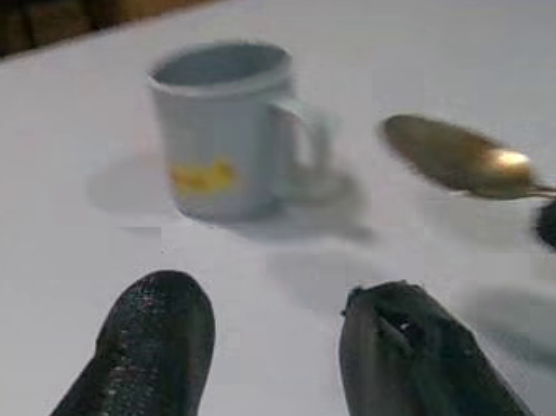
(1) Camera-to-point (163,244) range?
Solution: 37.0 centimetres
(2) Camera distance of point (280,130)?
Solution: 36.1 centimetres
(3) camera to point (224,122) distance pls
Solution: 35.0 centimetres
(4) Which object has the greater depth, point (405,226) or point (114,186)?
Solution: point (114,186)
